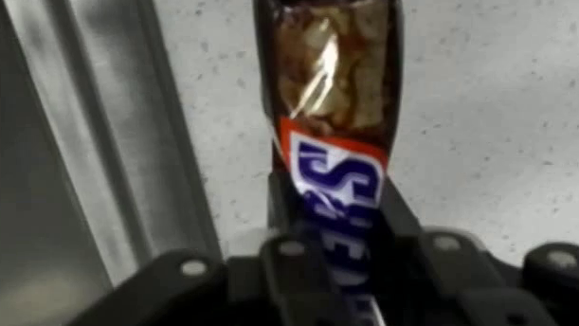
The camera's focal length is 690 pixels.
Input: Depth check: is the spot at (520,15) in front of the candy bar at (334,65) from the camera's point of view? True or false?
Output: false
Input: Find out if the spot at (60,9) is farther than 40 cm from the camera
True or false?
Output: false
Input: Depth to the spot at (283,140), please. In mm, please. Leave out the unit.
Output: 150
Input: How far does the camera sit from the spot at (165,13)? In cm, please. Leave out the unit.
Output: 24.7
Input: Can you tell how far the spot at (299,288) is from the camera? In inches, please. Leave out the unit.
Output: 4.4
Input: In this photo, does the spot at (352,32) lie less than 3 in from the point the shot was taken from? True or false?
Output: false
